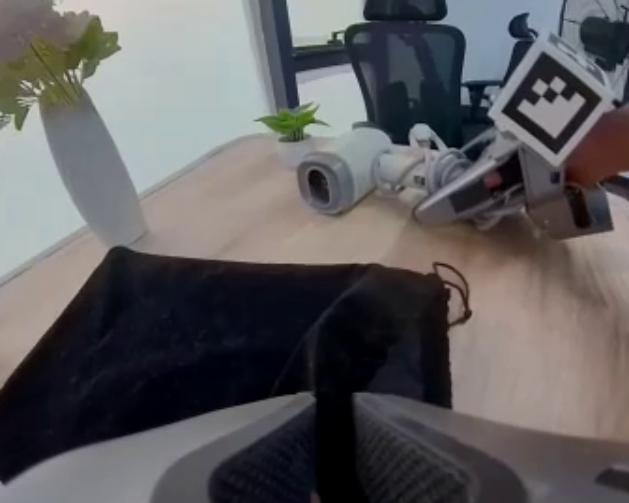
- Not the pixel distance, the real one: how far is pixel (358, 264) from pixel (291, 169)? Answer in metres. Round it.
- The distance is about 0.26 metres.
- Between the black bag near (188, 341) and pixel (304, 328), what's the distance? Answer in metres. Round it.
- roughly 0.09 metres
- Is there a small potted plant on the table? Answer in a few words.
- Yes, there is one.
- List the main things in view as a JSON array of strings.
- ["black drawstring bag", "tall vase with flowers", "small potted plant", "white and grey device with a round opening", "gripper with a black and white marker cube", "office chairs", "fan", "wooden table", "gripper jaws"]
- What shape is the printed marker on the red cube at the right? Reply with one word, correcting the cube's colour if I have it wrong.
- White
